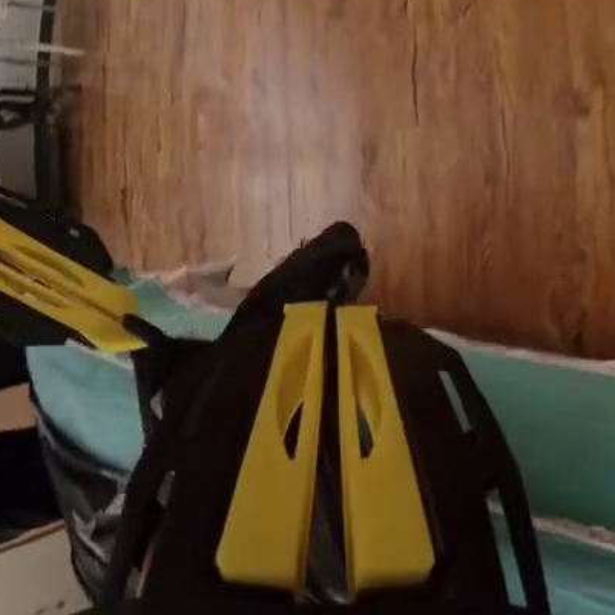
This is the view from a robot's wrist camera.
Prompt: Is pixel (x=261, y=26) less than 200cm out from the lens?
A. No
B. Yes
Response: B. Yes

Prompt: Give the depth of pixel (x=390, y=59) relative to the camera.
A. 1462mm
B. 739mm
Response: B. 739mm

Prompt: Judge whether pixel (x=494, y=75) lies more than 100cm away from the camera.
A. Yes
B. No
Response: B. No

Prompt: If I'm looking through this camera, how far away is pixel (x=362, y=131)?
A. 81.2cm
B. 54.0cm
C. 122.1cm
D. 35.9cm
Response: A. 81.2cm

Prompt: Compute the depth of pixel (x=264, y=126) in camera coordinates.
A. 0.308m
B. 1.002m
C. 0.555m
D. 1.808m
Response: B. 1.002m

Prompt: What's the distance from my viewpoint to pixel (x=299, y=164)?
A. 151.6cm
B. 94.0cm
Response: B. 94.0cm

